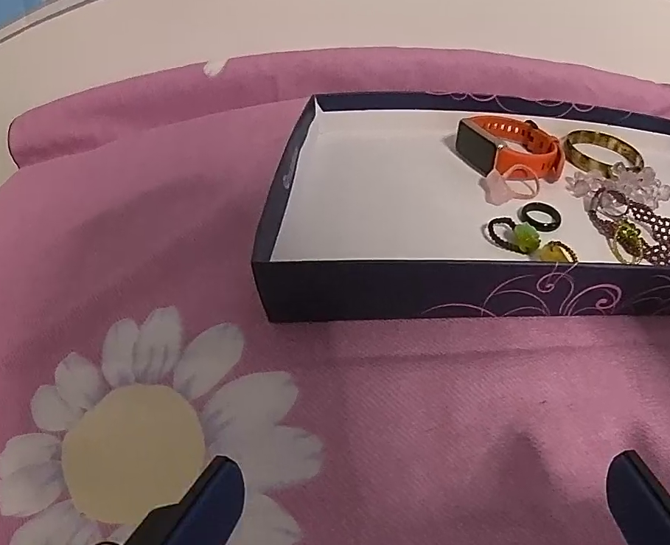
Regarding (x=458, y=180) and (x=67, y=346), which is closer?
(x=67, y=346)

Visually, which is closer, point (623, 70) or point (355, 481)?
point (355, 481)

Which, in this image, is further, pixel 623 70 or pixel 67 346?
pixel 623 70

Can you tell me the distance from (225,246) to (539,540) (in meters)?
0.191

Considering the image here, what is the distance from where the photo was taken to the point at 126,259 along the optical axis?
23.0cm

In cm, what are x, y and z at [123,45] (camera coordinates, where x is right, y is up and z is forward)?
(-21.9, 22.7, 37.6)

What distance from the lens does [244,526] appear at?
123 mm

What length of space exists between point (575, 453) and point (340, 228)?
15.1cm

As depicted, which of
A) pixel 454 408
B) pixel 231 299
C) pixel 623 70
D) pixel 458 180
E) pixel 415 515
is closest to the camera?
pixel 415 515

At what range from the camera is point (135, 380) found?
0.559ft

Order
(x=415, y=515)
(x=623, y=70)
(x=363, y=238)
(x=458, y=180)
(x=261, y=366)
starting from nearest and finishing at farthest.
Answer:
(x=415, y=515), (x=261, y=366), (x=363, y=238), (x=458, y=180), (x=623, y=70)

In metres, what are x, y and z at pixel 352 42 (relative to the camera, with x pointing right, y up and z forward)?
(0.007, 0.204, 0.365)

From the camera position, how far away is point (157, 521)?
0.260 ft

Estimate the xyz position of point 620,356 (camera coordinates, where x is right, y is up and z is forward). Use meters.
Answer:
(0.115, -0.032, 0.155)

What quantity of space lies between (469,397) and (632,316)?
9.0cm

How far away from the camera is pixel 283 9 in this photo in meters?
0.351

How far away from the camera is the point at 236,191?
26.6 centimetres

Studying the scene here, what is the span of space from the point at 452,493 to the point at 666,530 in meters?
0.074

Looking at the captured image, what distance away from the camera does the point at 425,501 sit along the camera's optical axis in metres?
0.124

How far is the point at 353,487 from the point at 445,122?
25.4 centimetres

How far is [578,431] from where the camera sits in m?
0.134

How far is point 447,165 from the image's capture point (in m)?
0.268

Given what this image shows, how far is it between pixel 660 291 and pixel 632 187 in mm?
102
